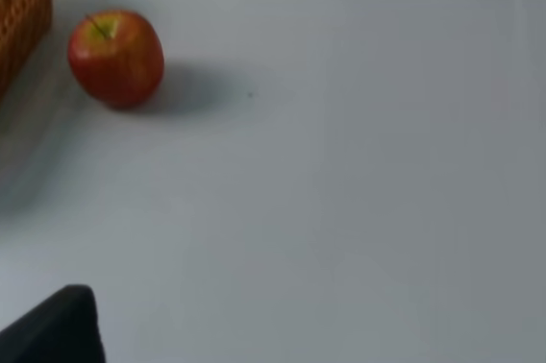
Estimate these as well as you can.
what sideways move puts the gripper in line with the apple at (115, 59)?
161 mm to the left.
Tell me how much farther the gripper must advance to line up with the apple at (115, 59).
Something like 381 mm.
